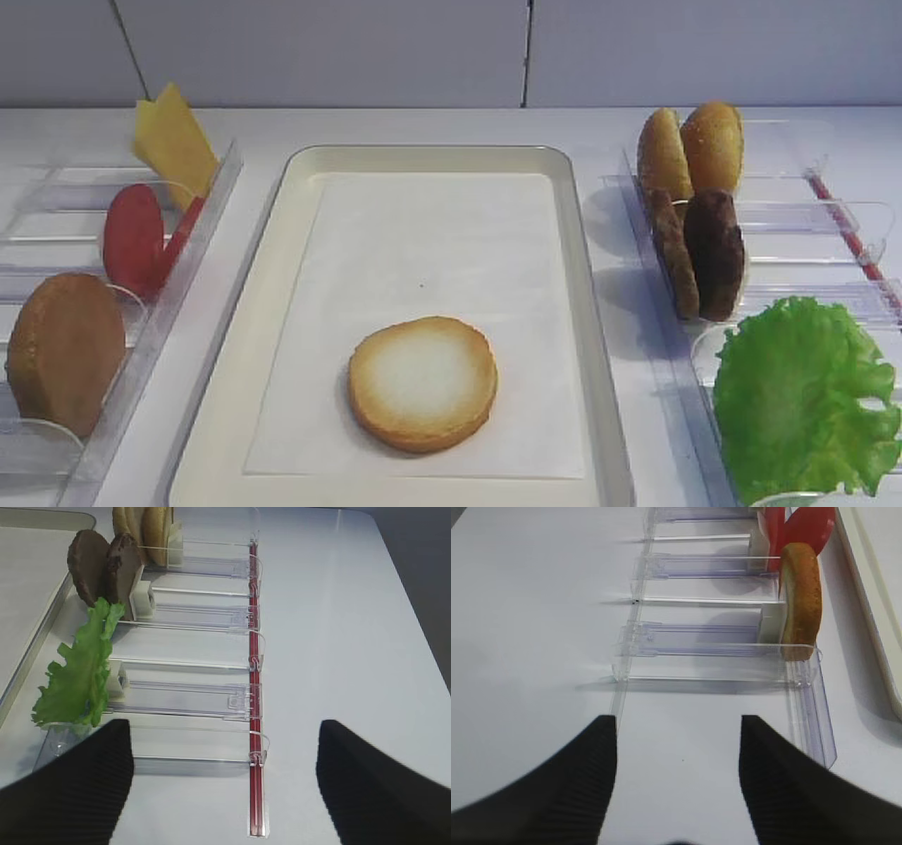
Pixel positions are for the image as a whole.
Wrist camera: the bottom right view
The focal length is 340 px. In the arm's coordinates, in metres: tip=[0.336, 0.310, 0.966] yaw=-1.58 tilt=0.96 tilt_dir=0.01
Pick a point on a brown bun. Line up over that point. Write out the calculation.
Brown bun: at (802, 599)
Where the gripper would land: (682, 819)
Gap right in the picture ≈ 0.089 m
Gap up in the picture ≈ 0.132 m
Picture right, in the arm's axes = (cos(yaw), sin(yaw)) = (cos(-1.58), sin(-1.58)) = (-0.009, -1.000)
Picture up, in the arm's axes = (-sin(yaw), cos(yaw)) = (1.000, -0.009)
Move = gap right × picture right + gap up × picture up = 0.089 × (-0.009, -1.000) + 0.132 × (1.000, -0.009) = (0.131, -0.090) m
Target = tip + move = (0.336, 0.310) + (0.131, -0.090) = (0.467, 0.220) m
Distance to move = √(0.131² + (-0.090)²) = 0.159 m
Already lined up (within 0.02 m)? 0.159 ≥ 0.02, so no
